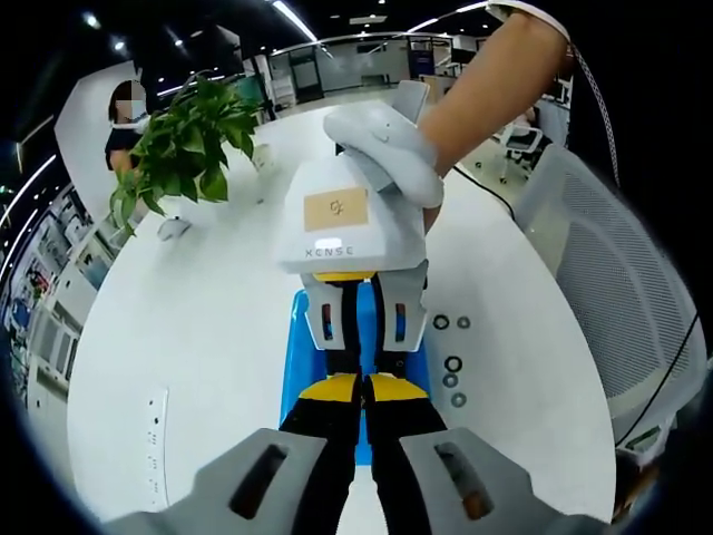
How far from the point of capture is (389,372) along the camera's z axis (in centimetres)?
15.4

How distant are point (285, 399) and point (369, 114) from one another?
0.668 feet

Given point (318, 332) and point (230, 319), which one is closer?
point (318, 332)

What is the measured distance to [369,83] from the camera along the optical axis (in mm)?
4763

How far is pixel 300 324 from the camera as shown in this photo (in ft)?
0.732

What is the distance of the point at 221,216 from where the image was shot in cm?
48.7

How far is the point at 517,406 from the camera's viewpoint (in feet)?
0.558

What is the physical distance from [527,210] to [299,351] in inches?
16.09

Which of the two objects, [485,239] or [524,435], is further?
[485,239]

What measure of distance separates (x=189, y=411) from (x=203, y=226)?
43.1 cm

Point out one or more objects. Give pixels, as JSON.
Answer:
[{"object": "office chair", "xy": [607, 269]}]

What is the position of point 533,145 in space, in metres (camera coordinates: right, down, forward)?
(1.429, -1.030, 1.358)

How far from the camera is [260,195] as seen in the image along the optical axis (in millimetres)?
514

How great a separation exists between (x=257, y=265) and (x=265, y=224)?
112mm

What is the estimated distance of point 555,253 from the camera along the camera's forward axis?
29.2 cm

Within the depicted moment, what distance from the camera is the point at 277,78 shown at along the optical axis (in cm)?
434.3

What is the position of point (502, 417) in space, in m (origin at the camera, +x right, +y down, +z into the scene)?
(0.141, 0.147, 0.168)
